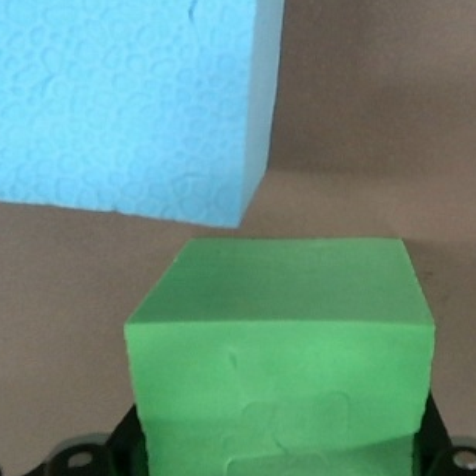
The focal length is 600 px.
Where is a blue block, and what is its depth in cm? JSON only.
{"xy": [99, 6], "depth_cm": 10.1}
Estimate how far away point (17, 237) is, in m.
0.172
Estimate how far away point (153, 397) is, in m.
0.122
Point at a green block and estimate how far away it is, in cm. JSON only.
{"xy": [282, 353], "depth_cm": 12.1}
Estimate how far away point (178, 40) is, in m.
0.102
